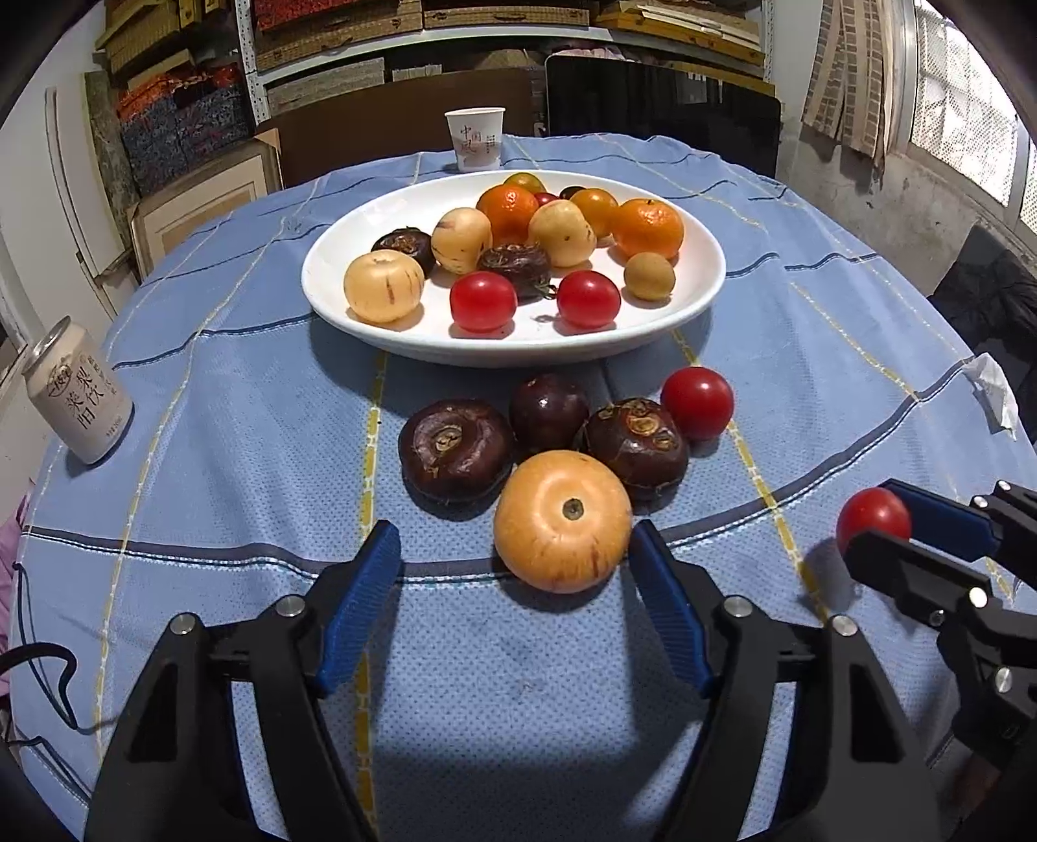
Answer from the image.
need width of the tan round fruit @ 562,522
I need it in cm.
Roughly 4.0 cm.
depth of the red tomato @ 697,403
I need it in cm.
Roughly 14.1 cm.
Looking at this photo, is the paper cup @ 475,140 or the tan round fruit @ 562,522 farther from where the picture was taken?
The paper cup.
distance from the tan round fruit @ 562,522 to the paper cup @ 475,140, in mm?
Roughly 458 mm.
